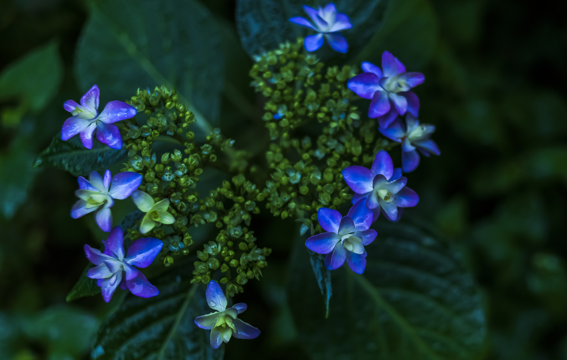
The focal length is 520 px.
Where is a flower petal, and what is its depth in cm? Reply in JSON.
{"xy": [117, 112], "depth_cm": 20.2}
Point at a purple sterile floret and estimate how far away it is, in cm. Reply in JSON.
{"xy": [387, 89], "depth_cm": 22.2}
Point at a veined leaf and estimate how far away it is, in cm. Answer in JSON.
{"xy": [77, 157], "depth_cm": 21.0}
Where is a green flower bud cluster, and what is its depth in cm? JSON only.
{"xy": [321, 153], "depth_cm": 22.9}
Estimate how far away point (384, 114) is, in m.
0.222
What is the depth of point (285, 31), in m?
0.265
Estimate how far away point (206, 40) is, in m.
0.303
